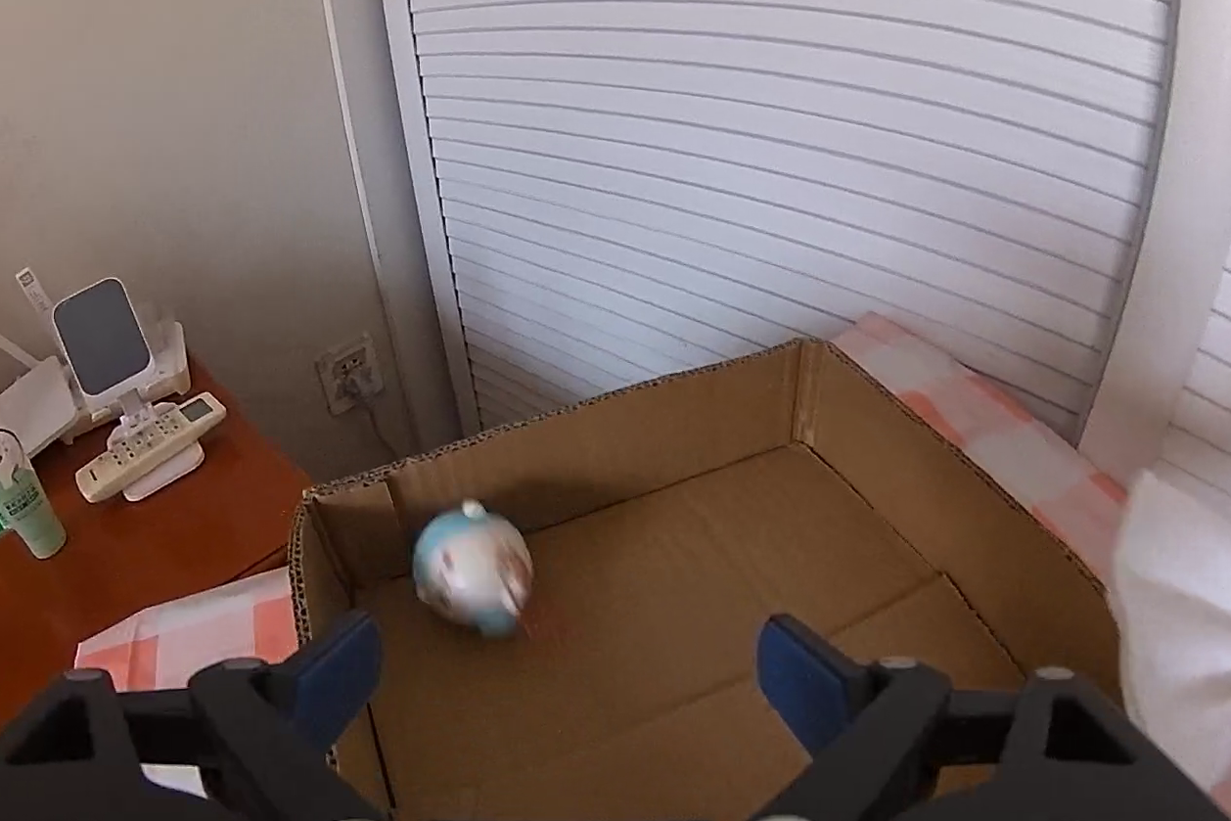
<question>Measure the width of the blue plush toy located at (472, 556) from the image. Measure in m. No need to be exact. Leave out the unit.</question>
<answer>0.05</answer>
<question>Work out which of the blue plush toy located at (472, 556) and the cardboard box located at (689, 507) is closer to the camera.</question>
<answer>blue plush toy</answer>
